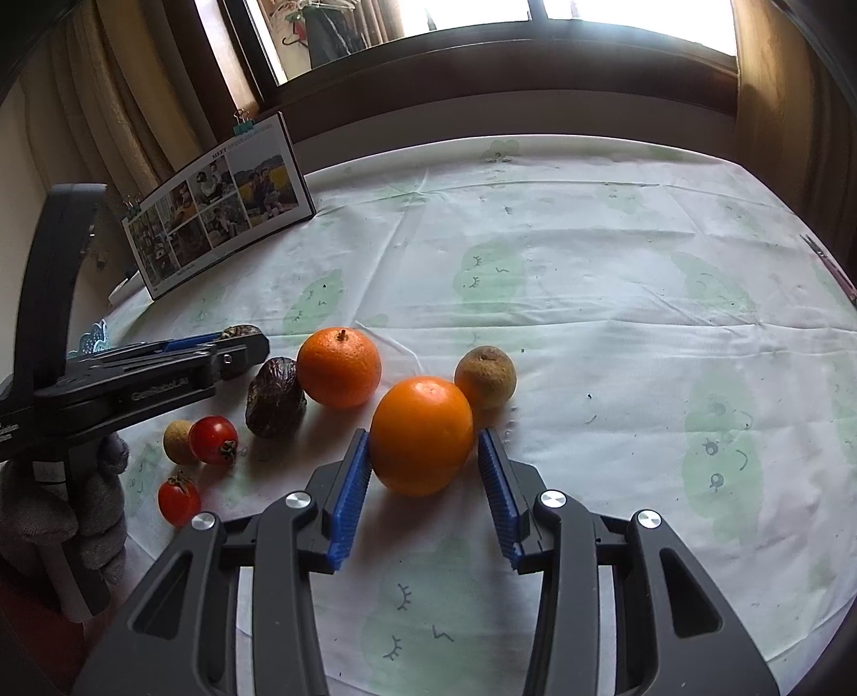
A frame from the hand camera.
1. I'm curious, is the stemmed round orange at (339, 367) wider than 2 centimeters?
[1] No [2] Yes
2
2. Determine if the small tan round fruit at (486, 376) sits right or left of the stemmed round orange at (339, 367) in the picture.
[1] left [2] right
2
